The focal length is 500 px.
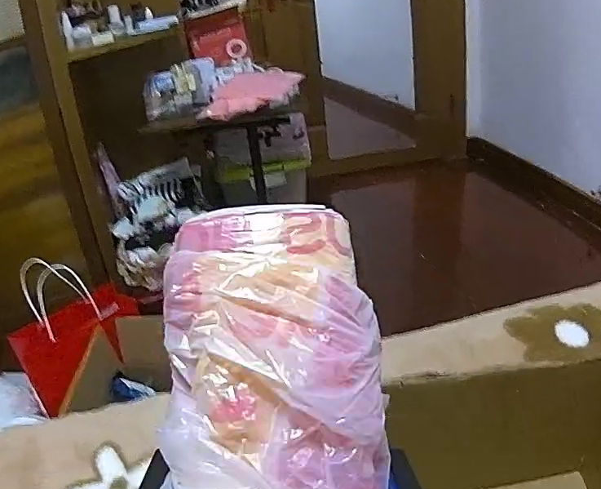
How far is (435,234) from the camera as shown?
1.615 m

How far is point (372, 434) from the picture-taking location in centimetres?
9.9

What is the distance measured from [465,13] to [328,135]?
2.691 feet

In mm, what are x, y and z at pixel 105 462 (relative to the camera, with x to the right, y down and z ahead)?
(-154, 167, 347)

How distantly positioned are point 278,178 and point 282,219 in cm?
143.0

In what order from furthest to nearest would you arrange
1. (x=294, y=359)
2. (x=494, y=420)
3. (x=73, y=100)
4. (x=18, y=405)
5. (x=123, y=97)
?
(x=123, y=97), (x=73, y=100), (x=18, y=405), (x=494, y=420), (x=294, y=359)

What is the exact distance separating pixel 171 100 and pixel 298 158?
478 mm

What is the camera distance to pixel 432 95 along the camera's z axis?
202.7 cm

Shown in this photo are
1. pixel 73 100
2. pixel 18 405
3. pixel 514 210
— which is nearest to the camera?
pixel 18 405

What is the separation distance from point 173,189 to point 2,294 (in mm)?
581

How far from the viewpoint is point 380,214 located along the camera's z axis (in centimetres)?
175.6

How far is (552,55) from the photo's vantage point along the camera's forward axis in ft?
5.146

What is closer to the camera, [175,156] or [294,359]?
[294,359]

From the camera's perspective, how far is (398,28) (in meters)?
1.899

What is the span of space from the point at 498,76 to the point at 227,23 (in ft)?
3.636

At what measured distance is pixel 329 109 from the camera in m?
1.981

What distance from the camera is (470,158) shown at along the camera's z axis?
222.1 centimetres

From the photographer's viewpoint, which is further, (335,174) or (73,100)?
(335,174)

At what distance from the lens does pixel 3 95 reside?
1.084 m

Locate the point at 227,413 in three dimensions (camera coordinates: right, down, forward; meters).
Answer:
(-0.015, 0.034, 0.096)

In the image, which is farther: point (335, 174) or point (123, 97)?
point (335, 174)

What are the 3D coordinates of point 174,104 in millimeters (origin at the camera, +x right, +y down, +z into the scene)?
(-304, -351, 1186)

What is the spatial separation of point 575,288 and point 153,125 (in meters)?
1.224
